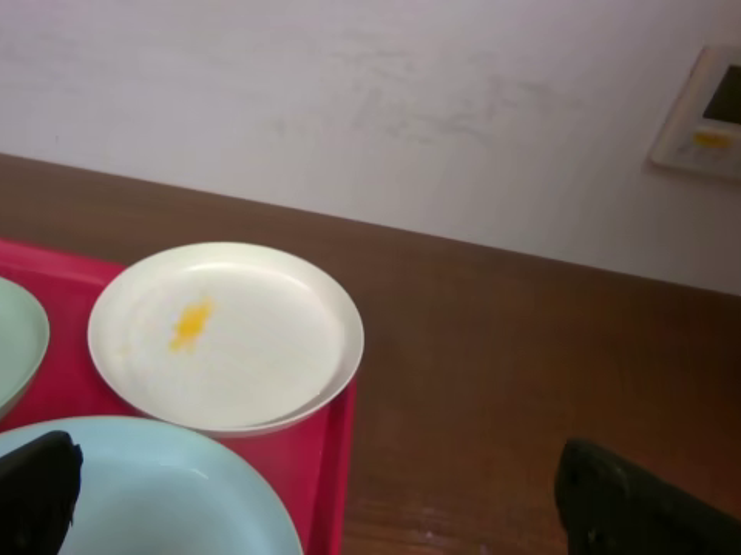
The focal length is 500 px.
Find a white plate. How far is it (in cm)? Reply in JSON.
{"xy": [229, 332], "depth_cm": 36.8}
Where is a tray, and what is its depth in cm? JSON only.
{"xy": [300, 455], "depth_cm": 29.5}
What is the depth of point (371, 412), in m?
0.341
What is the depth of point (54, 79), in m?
0.572
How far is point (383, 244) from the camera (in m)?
0.580
